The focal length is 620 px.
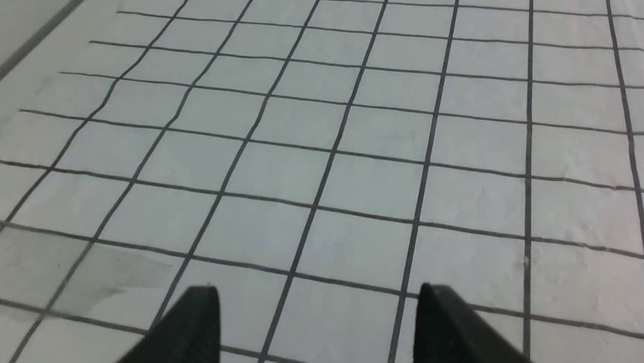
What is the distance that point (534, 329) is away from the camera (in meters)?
0.245

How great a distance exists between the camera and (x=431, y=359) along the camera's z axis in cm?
10.5

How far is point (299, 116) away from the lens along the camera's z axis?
34.8cm

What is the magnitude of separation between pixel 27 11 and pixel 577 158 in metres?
0.388

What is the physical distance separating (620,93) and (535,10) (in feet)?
0.324

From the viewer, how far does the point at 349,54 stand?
39.3 centimetres

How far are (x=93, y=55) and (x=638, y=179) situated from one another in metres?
0.326

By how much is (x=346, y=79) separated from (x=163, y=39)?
13.4cm

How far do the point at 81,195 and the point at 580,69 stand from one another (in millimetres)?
286

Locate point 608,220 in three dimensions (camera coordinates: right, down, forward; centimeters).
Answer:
(12.6, 1.7, 28.4)

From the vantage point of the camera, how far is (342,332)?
0.809 feet

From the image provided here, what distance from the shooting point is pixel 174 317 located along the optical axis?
0.322ft

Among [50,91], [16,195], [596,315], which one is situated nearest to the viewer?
[596,315]

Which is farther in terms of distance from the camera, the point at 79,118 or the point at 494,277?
the point at 79,118

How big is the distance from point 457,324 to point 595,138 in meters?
0.257

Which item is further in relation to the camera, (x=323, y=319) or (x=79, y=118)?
(x=79, y=118)

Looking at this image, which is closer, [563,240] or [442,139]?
[563,240]

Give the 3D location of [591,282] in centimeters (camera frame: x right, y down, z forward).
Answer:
(10.8, 4.1, 26.0)

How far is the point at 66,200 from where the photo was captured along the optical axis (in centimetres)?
30.6

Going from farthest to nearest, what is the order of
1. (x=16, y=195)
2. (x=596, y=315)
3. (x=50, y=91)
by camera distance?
1. (x=50, y=91)
2. (x=16, y=195)
3. (x=596, y=315)

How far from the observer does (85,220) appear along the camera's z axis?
0.967 ft

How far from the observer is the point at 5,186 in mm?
314

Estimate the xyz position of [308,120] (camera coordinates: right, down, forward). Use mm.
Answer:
(-8, -34, 344)
